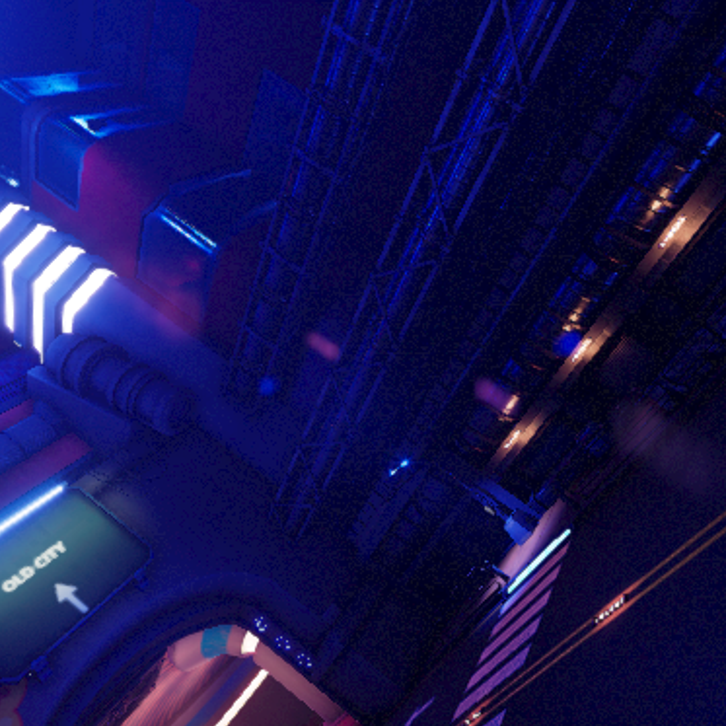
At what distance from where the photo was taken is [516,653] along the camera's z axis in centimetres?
1713

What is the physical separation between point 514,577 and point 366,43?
66.6 feet

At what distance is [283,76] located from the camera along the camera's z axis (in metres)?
36.4

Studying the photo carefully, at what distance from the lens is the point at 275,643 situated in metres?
33.8

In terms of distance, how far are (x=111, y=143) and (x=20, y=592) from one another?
80.6 feet

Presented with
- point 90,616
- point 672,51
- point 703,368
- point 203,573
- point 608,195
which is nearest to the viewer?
point 672,51

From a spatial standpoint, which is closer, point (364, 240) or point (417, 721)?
point (417, 721)

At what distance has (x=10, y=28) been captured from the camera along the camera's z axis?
5690cm

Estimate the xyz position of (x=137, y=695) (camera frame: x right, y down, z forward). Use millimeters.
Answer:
(-12373, 18442, 35087)

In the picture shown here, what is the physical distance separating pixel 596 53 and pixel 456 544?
21.6 metres

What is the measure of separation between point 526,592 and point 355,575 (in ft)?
46.5

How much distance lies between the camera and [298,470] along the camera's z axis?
34834 mm

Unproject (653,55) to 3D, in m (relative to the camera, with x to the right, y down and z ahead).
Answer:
(7.97, -8.40, 16.67)

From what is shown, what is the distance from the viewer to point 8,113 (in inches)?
1526

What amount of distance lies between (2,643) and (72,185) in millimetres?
25505

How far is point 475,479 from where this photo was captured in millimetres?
26454

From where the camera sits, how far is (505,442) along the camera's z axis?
24821 millimetres

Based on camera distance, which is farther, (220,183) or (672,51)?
(220,183)

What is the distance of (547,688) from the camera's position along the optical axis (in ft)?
43.7

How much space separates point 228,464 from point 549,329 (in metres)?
20.7

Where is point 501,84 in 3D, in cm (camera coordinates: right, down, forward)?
(401, -796, 1771)

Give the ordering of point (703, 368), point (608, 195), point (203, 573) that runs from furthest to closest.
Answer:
point (203, 573), point (608, 195), point (703, 368)

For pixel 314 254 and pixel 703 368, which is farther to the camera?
pixel 314 254
